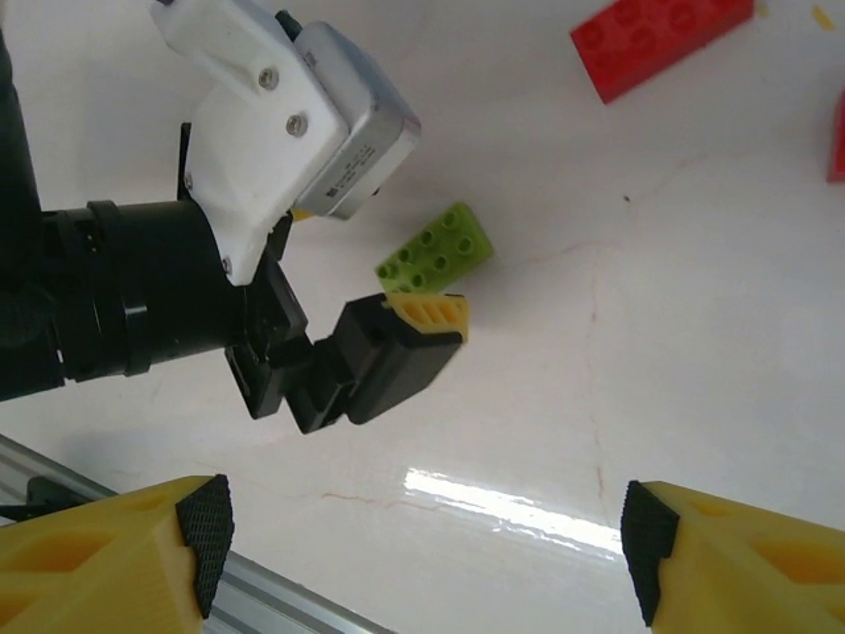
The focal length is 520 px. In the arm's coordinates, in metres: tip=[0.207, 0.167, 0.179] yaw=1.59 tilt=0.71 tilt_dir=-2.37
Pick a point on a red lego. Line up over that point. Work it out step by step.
Red lego: pixel (635, 38)
Spot straight below the gripper: (609, 399)
Offset right in the picture ≈ 0.016 m
Offset up in the picture ≈ 0.154 m
Picture right, in the arm's axes = (cos(yaw), sin(yaw)) = (cos(1.59), sin(1.59)) = (-0.019, 1.000)
Picture up, in the arm's axes = (-sin(yaw), cos(yaw)) = (-1.000, -0.019)
Move = offset right × picture right + offset up × picture up = 0.016 × (-0.019, 1.000) + 0.154 × (-1.000, -0.019) = (-0.154, 0.013) m
Target = tip + move = (0.207, 0.167) + (-0.154, 0.013) = (0.053, 0.180) m
Distance to move = √((-0.154)² + 0.013²) = 0.155 m
Lined up before the move (within 0.02 m)? 0.155 ≥ 0.02, so no
